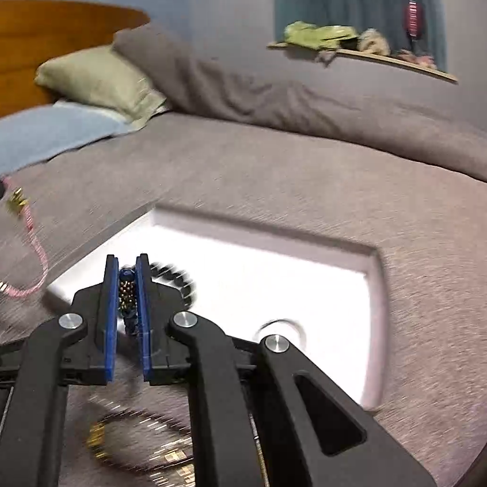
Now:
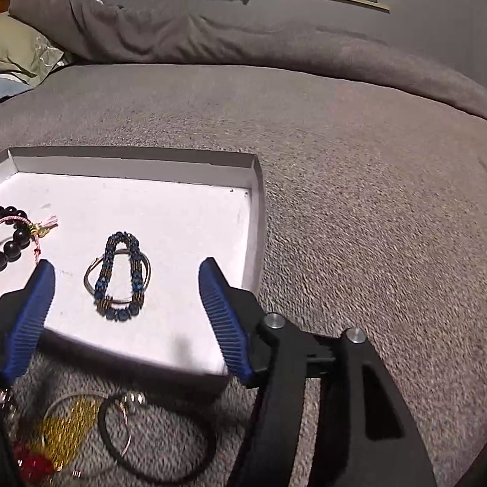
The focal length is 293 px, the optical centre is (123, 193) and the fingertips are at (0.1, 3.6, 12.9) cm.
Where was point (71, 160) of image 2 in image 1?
[208, 224]
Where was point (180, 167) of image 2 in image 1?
[307, 247]
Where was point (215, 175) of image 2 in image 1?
[337, 257]
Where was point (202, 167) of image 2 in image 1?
[327, 249]
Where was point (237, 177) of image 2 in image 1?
[357, 262]
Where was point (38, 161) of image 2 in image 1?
[177, 219]
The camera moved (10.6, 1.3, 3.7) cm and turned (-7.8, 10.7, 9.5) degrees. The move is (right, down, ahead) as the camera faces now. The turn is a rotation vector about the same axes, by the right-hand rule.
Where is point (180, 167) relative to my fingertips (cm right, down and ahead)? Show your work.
Match in image 1: (307, 247)
Lens distortion: too large to triangulate
Depth ≈ 26.7 cm
Right of the camera = (x - centre x) × depth / focal length = (180 - 123) × 26.7 / 293 = 5.2 cm
Down from the camera = (y - centre y) × depth / focal length = (167 - 193) × 26.7 / 293 = -2.4 cm
From the fingertips = (right, down, depth) - fingertips = (5.2, -2.4, 26.7) - (0.1, 3.6, 12.9) = (5.1, -6.0, 13.8) cm
Would closing now pinch that exact spot? no
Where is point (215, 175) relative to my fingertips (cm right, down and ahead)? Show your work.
Match in image 1: (337, 257)
Lens distortion: too large to triangulate
Depth ≈ 25.4 cm
Right of the camera ≈ 8.2 cm
Down from the camera ≈ -1.6 cm
From the fingertips = (right, down, depth) - fingertips = (8.2, -1.6, 25.4) - (0.1, 3.6, 12.9) = (8.1, -5.2, 12.5) cm
Would closing now pinch that exact spot? no
